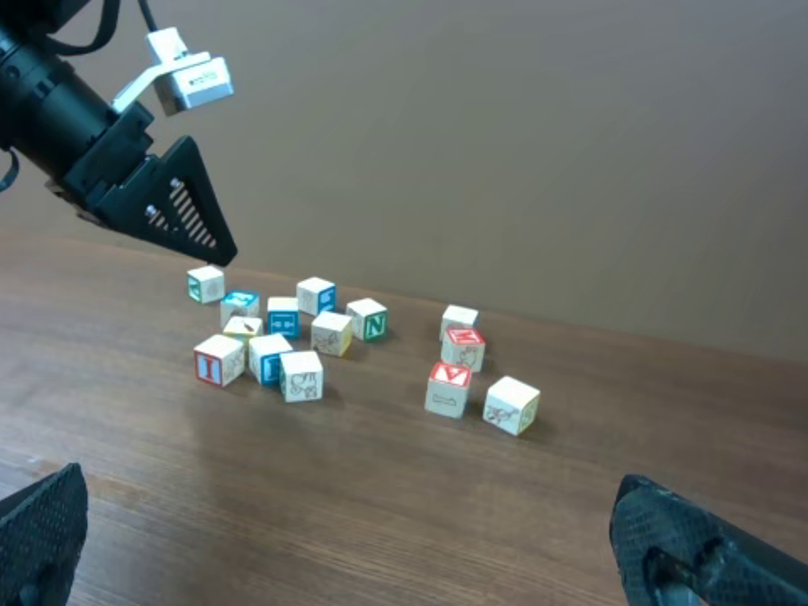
Operator: Along the camera's left-right direction, which way would the blue-marked cube at (x=281, y=322) have to move to get farther from the cream cube at (x=510, y=409): right or left?
(A) left (B) right
Robot: A
Operator: Once the picture is given a quarter turn to the right, is the blue-marked cube at (x=281, y=322) positioned higher or lower than the cream cube at (x=510, y=409)?
(A) higher (B) lower
Robot: A
